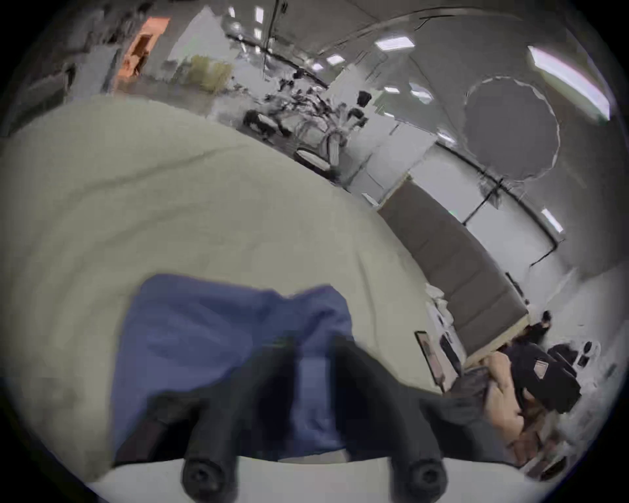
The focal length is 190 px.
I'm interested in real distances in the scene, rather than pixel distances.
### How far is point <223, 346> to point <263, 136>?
3.735 meters

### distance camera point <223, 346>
0.149 meters

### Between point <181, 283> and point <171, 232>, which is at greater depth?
point <171, 232>

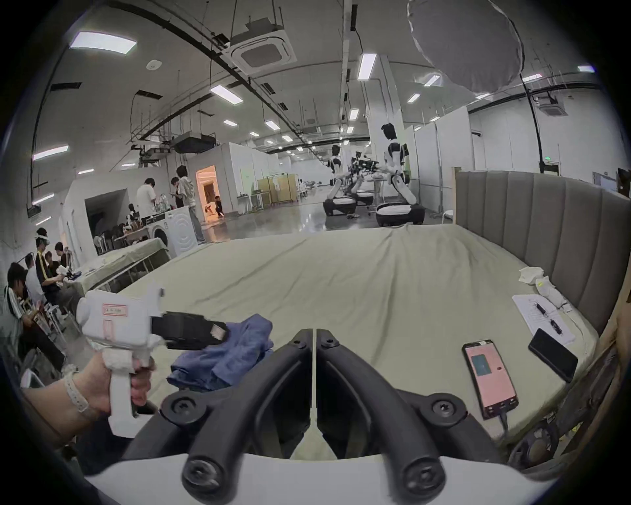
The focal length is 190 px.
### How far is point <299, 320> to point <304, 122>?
9.438 meters

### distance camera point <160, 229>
2.242 meters

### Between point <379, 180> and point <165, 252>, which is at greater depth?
point <379, 180>

